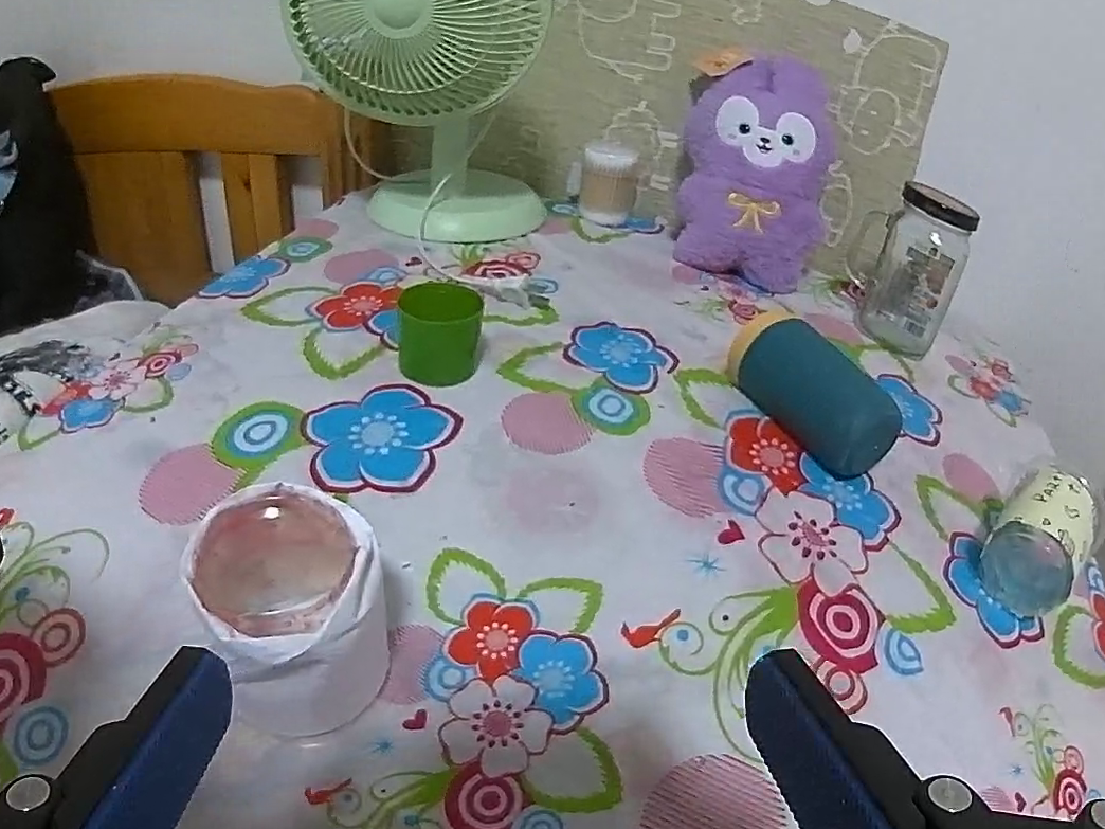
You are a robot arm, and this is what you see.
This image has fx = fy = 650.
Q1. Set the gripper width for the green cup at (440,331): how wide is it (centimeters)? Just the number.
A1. 4.7

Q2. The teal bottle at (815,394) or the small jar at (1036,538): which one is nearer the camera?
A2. small jar

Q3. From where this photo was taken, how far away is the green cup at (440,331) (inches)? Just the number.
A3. 14.2

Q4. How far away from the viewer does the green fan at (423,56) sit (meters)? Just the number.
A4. 0.410

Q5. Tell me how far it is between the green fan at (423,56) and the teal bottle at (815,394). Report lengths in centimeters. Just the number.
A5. 36.0

